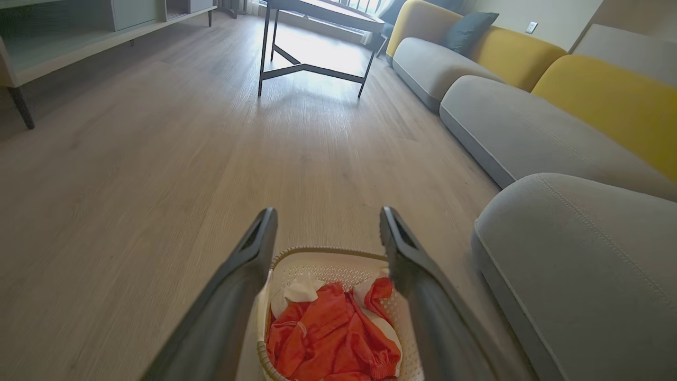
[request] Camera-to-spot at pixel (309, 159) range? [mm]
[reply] About 1019 mm.
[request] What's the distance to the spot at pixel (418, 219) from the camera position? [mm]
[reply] About 897 mm.
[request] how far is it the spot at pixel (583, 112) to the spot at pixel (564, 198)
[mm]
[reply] About 1228 mm.
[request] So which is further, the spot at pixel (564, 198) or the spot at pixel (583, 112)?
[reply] The spot at pixel (583, 112).
